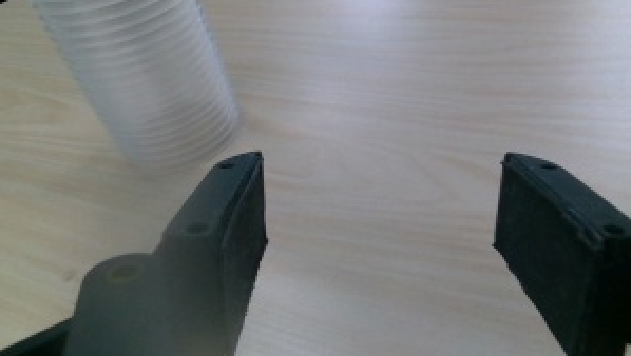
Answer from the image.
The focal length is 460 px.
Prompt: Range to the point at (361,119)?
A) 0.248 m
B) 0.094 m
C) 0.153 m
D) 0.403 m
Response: A)

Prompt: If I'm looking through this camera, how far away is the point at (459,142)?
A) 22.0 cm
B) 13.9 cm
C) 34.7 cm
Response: A)

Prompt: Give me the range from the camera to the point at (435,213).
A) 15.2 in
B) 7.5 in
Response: B)

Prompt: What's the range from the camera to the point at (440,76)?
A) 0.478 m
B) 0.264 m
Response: B)

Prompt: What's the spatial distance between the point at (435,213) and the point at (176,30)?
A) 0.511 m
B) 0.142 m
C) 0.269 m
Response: B)

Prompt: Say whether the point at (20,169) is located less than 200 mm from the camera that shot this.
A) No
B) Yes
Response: A)

